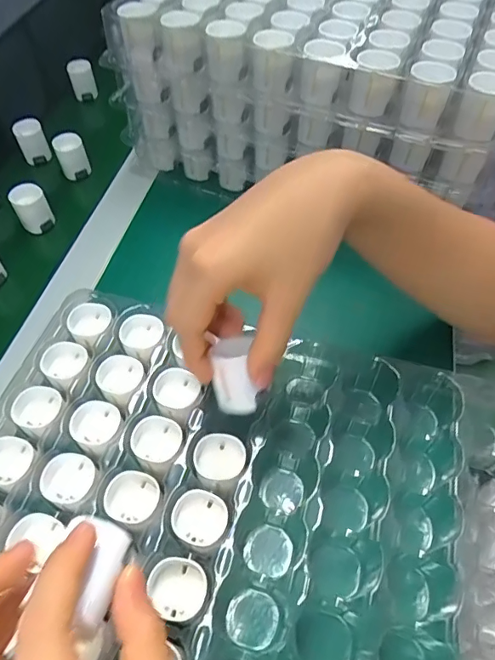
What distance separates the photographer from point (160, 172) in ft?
1.58

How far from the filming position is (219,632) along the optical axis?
0.863 feet

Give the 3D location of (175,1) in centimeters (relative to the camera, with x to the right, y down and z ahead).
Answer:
(-6.0, -27.4, 39.4)

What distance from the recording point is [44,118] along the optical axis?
606 millimetres

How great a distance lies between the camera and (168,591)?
25.4cm

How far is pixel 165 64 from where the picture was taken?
1.292ft

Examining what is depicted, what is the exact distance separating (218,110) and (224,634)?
1.267ft

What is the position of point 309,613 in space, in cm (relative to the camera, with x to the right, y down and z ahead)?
(3.5, 16.0, 26.8)

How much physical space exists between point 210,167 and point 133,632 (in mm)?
393

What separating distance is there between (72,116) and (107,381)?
0.44 m

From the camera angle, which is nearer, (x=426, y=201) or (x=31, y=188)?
(x=426, y=201)

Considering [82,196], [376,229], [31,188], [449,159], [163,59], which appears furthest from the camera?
[82,196]

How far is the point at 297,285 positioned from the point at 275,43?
0.23m

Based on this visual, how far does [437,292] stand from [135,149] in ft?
1.08

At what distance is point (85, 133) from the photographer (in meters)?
0.63

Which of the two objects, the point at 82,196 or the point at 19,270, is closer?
the point at 19,270

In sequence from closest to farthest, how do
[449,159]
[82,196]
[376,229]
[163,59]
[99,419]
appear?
[376,229]
[99,419]
[449,159]
[163,59]
[82,196]

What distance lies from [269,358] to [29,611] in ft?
0.49

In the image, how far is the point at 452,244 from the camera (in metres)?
0.28

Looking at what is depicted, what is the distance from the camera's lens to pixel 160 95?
420 mm

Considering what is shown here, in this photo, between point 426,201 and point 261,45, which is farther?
point 261,45

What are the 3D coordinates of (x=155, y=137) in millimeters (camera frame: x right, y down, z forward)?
(-89, -186, 457)

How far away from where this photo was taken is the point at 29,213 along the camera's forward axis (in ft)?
1.47
